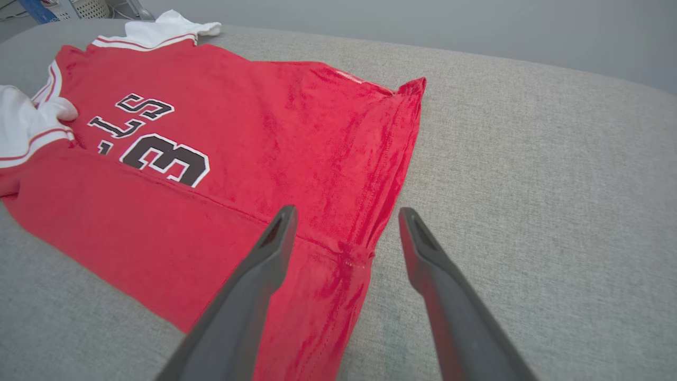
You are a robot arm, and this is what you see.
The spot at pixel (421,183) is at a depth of 19.3 centimeters.
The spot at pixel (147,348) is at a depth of 15.5 centimeters.
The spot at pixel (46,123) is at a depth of 22.6 centimeters.
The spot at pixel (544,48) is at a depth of 39.7 centimeters.
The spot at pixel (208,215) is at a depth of 18.7 centimeters.
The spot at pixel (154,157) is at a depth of 21.9 centimeters.
